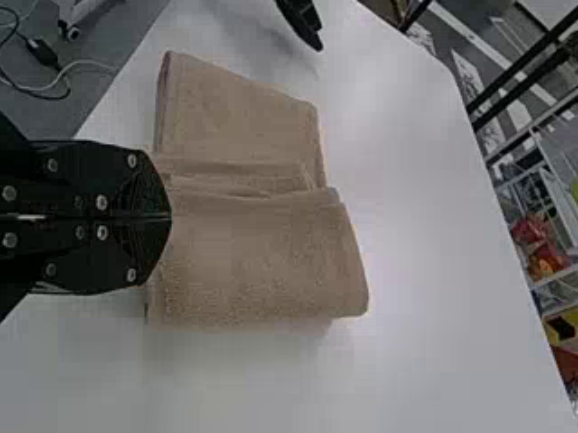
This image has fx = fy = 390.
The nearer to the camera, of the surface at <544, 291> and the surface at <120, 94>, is the surface at <120, 94>.
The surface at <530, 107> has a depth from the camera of 4.85 meters.
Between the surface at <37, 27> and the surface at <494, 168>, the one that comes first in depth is the surface at <37, 27>.
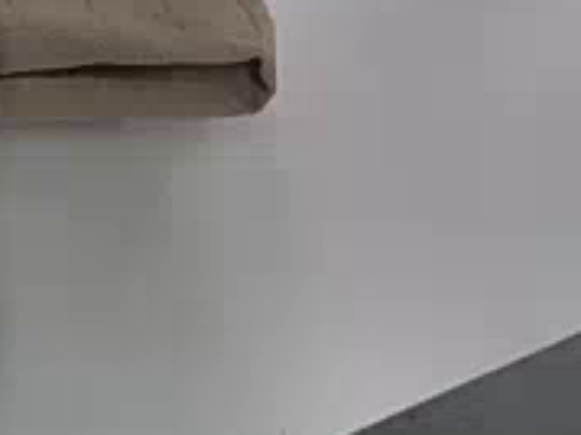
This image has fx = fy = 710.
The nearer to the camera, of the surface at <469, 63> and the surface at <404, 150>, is the surface at <404, 150>.
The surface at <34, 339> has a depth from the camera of 0.25 meters.
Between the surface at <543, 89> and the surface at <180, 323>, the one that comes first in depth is the surface at <180, 323>.
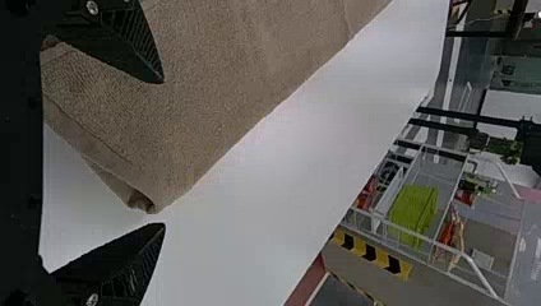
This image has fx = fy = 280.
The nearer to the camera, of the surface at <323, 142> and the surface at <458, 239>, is the surface at <323, 142>.
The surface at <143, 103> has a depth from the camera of 0.22 meters.
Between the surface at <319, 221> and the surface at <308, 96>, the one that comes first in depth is the surface at <308, 96>.
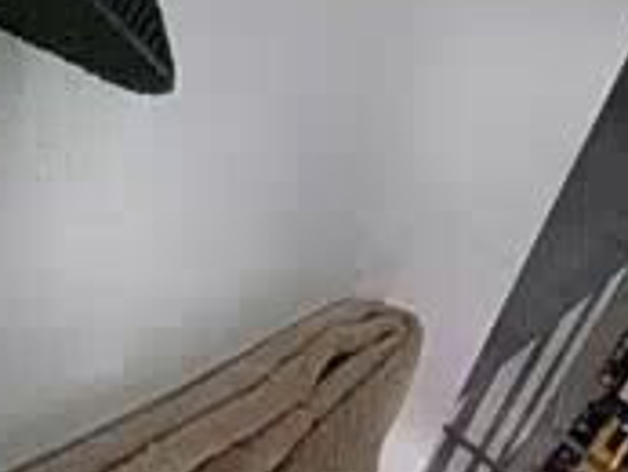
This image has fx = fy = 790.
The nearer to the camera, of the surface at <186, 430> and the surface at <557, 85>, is the surface at <186, 430>.
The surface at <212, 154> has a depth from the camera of 0.26 meters.
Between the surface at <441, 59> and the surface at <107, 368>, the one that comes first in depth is the surface at <107, 368>.
